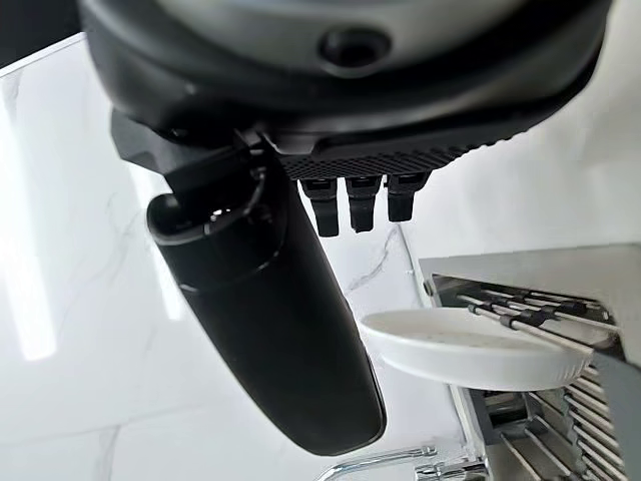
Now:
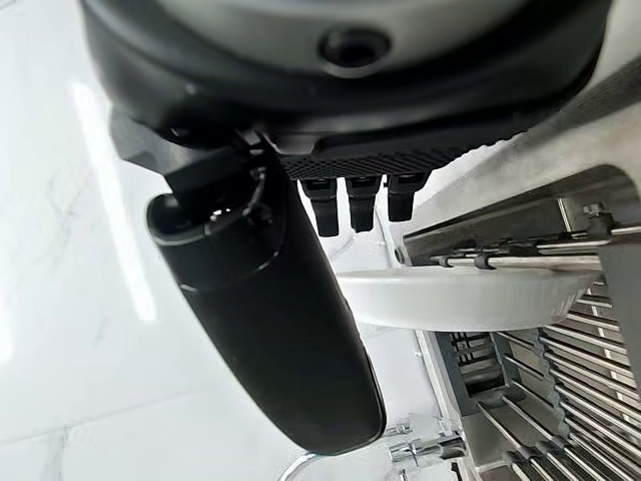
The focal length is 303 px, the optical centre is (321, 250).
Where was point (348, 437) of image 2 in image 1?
on the gripper
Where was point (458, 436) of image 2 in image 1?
[481, 462]
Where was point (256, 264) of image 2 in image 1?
on the gripper
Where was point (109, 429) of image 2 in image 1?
[154, 430]
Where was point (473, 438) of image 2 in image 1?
[495, 465]
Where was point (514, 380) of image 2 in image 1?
[536, 414]
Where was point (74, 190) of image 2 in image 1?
[131, 213]
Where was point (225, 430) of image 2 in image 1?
[258, 438]
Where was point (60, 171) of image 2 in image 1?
[119, 195]
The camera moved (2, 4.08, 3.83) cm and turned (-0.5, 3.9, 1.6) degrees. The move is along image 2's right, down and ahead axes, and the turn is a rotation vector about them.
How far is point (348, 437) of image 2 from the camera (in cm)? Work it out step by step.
In image 1: it moves with the camera, so can't triangulate
Depth by eye ≈ 9.1 cm
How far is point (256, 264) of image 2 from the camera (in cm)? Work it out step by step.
In image 1: it moves with the camera, so can't triangulate
Depth by eye ≈ 6.2 cm
